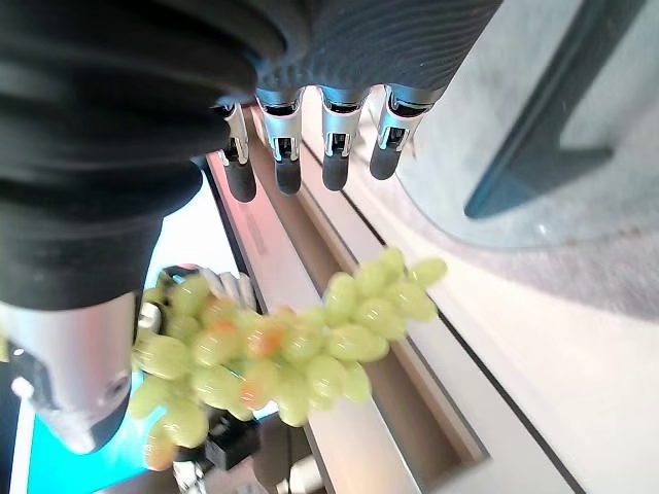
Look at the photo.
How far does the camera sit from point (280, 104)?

114 millimeters

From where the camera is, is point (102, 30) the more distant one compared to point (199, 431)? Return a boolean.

false

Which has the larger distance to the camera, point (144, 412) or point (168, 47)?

point (144, 412)

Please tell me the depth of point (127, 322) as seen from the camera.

75 millimeters

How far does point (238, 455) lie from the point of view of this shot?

222 millimeters

